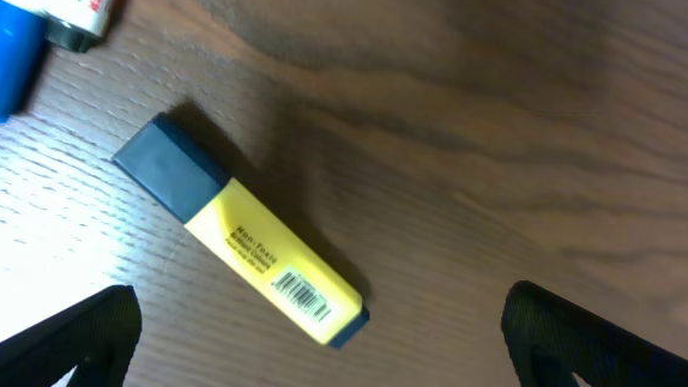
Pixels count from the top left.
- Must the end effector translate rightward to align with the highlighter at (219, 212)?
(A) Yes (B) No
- B
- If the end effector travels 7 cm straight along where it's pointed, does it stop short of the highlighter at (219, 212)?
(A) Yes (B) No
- B
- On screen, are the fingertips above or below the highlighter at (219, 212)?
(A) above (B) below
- B
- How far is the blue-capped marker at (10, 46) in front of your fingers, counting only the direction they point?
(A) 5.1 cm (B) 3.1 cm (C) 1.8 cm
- A
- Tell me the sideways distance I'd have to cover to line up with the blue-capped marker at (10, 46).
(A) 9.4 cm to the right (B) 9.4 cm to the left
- B
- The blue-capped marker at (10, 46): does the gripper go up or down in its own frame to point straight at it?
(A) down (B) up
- B
